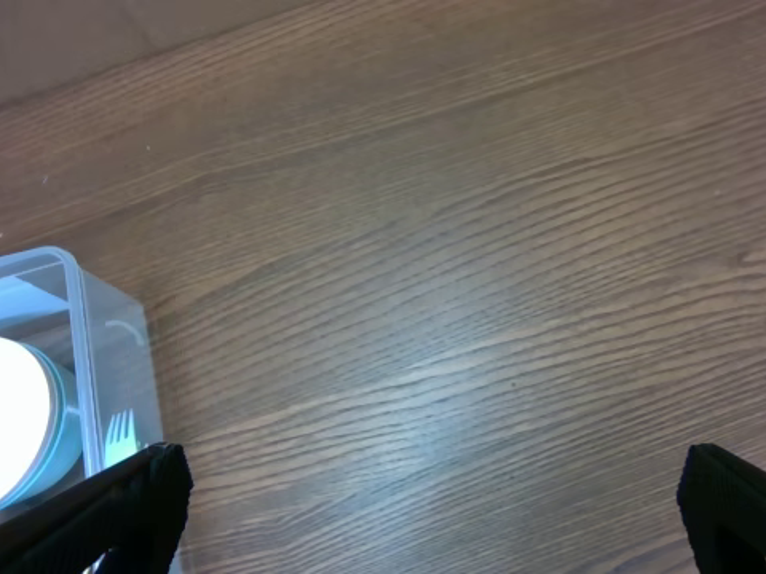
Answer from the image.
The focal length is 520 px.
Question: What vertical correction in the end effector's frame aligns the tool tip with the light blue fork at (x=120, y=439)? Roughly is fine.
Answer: 16 cm down

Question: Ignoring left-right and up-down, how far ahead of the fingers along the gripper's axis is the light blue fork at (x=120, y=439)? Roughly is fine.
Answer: 19 cm

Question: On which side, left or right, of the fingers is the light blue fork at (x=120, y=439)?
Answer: left

